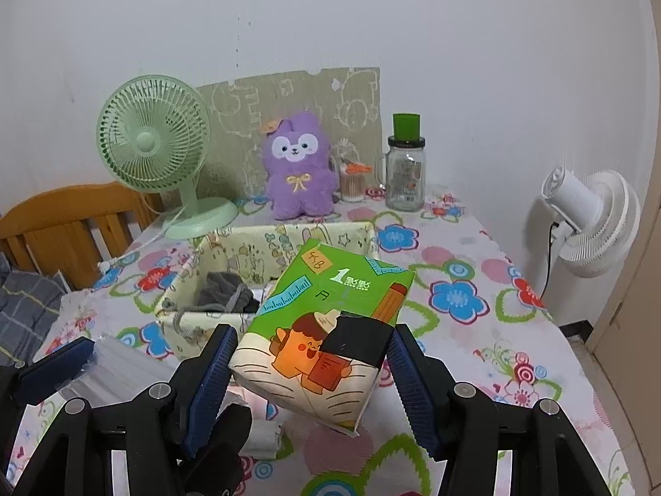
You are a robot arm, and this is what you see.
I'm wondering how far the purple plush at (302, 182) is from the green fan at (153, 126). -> 0.287 m
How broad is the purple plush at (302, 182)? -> 0.124 m
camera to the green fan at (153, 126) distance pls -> 0.416 m
